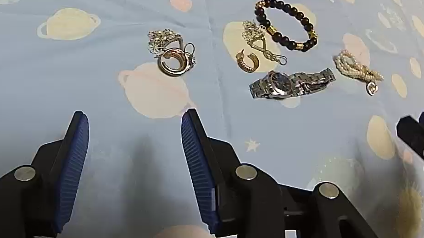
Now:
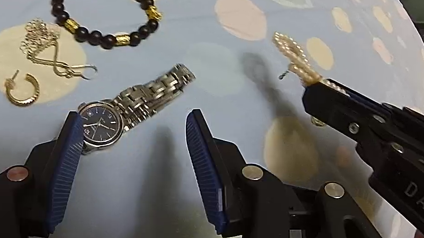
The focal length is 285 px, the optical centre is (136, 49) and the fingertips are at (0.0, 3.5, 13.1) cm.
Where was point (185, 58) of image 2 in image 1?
[330, 66]
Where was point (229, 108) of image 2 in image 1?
[350, 102]
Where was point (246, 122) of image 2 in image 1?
[358, 113]
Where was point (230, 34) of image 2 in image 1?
[351, 58]
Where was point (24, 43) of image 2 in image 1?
[244, 34]
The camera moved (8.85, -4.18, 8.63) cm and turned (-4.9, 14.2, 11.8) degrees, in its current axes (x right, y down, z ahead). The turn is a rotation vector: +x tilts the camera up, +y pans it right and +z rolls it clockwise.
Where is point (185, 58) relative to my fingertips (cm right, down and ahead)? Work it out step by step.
Match in image 1: (330, 66)
Lens distortion: too large to triangulate
Depth ≈ 17.1 cm
Right of the camera = (x - centre x) × depth / focal length = (185 - 136) × 17.1 / 285 = 2.9 cm
Down from the camera = (y - centre y) × depth / focal length = (58 - 49) × 17.1 / 285 = 0.5 cm
Offset = (right, down, depth) - fingertips = (2.9, 0.5, 17.1) - (0.0, 3.5, 13.1) = (2.9, -3.0, 4.0) cm
If I closed now, would that point be between the fingertips? no
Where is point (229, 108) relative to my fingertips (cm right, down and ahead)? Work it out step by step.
Match in image 1: (350, 102)
Lens distortion: large, but it mostly cancels out here
With the camera's turn undone = (350, 102) rotated by (4.9, -14.2, -11.8) degrees = (258, 40)
Parallax in y = 40 - 108 = -68 px
Pixels from centre = 40 - 49 = -9 px
Depth = (focal length × move down - pixels from centre × move ahead) / parallax = (285 × (-4.18) - (-9) × 8.63) / (-68) = (-1191.3 - (-77.67)) / (-68) = -1113.63 / (-68) = 16.4 cm
Right of the camera ≈ 5.6 cm
Down from the camera ≈ 3.5 cm
Offset = (right, down, depth) - fingertips = (5.6, 3.5, 16.4) - (0.0, 3.5, 13.1) = (5.6, 0.0, 3.3) cm
If I closed now, would that point be between the fingertips? no
